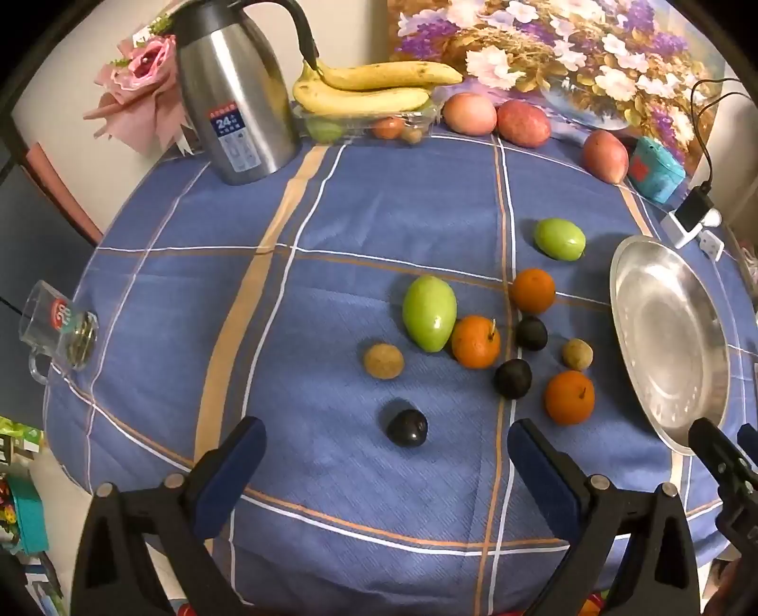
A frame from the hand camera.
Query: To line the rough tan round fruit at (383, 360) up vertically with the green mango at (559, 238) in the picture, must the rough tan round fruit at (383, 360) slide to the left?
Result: no
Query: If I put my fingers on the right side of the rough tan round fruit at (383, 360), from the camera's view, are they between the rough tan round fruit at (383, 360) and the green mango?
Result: yes
